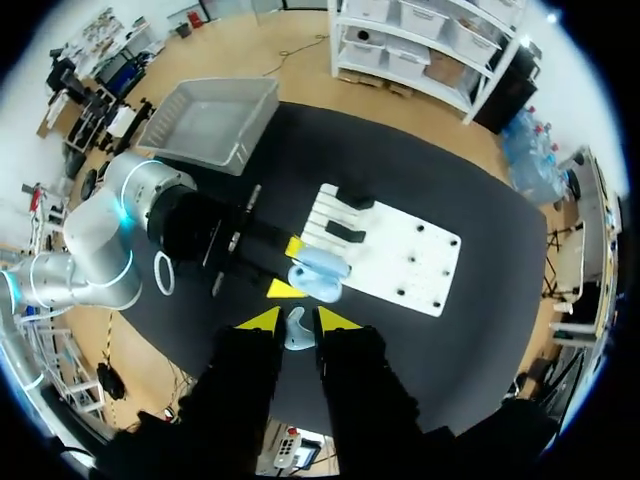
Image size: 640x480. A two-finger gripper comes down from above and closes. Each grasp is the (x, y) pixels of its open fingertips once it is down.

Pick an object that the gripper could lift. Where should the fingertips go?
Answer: [[322, 225], [364, 243]]

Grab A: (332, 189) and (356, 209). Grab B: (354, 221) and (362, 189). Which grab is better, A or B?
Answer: B

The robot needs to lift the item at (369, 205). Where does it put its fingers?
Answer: [[348, 214], [357, 191]]

